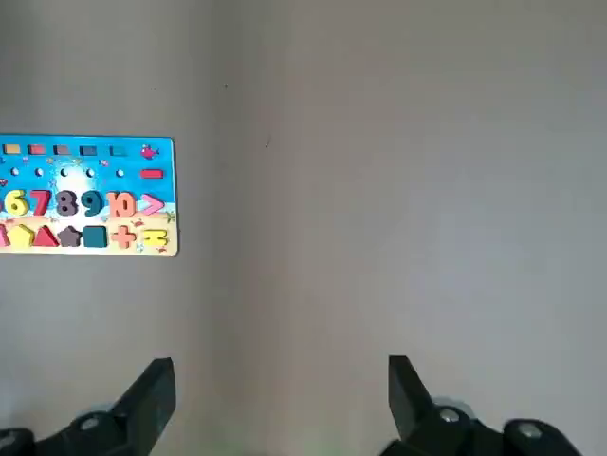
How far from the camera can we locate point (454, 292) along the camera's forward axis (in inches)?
22.92

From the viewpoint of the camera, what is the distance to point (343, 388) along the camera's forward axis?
24.11 inches

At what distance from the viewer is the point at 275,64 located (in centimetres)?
52.1

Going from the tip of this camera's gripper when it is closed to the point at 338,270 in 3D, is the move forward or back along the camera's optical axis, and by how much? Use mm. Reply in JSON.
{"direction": "forward", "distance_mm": 421}

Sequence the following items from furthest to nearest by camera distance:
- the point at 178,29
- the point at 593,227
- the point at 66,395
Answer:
the point at 66,395 → the point at 593,227 → the point at 178,29

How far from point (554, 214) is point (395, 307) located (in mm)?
280

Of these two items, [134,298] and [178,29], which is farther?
[134,298]

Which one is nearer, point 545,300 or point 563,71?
point 563,71

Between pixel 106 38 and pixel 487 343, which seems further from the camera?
pixel 487 343

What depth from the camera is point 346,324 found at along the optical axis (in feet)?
1.943

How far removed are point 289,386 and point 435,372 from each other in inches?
9.61

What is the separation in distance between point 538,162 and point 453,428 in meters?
0.569

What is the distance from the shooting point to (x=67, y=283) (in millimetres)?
579

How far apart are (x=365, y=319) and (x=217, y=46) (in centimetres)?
46.6

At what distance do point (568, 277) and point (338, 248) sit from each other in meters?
0.369

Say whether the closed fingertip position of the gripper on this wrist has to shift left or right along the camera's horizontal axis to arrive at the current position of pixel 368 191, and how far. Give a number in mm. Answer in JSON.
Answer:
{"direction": "right", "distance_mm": 105}

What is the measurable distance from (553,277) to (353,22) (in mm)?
494

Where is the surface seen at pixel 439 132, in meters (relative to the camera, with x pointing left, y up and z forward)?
(-0.198, 0.142, 0.536)

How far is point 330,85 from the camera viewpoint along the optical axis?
52.5cm

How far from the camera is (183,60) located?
51.9 cm

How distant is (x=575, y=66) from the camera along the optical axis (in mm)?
518

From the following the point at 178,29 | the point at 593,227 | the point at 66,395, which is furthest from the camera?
the point at 66,395

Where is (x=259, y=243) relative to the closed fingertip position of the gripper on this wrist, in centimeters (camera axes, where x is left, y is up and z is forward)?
(6.2, 3.3, 41.4)

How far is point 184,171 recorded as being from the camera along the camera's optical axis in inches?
21.65

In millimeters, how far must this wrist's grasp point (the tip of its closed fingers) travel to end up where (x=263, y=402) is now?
523

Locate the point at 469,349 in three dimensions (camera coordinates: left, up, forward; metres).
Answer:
(-0.271, -0.196, 0.600)

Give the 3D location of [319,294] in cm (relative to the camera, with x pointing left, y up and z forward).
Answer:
(-2.3, -10.2, 58.4)
